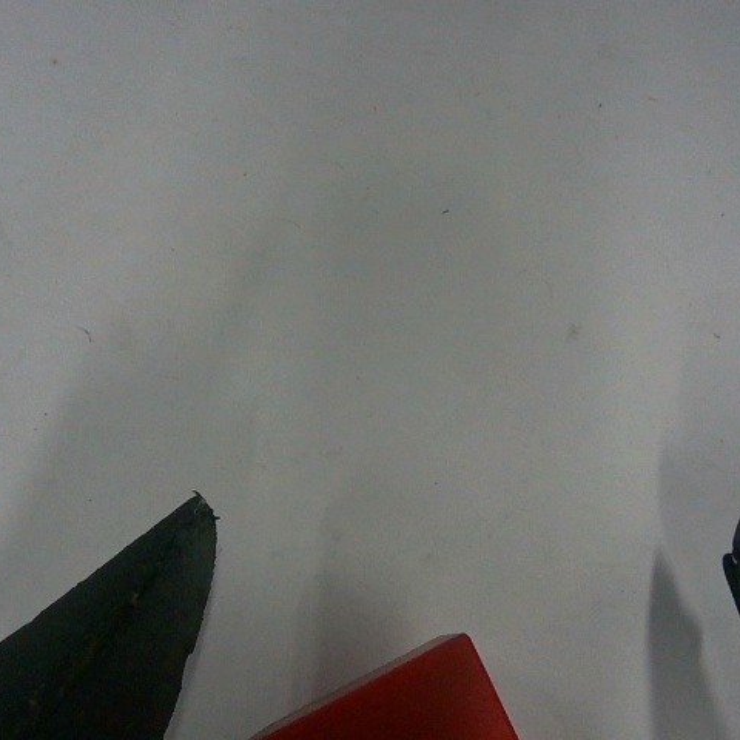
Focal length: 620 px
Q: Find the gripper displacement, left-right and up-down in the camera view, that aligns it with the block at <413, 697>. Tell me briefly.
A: You'd go 0.9cm to the left and 0.6cm down.
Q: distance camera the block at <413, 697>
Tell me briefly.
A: Maybe 8.2cm.
